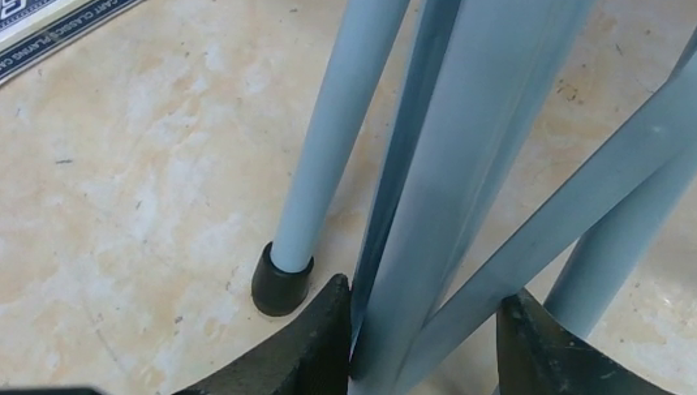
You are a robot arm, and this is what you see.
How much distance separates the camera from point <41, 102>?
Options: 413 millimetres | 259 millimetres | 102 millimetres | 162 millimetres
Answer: 259 millimetres
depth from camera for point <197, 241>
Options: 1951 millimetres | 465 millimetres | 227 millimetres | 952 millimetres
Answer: 227 millimetres
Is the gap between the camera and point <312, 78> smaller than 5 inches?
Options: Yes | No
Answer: No
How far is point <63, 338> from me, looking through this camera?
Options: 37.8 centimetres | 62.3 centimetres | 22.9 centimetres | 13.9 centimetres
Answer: 22.9 centimetres
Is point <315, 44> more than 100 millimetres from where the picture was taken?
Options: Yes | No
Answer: Yes
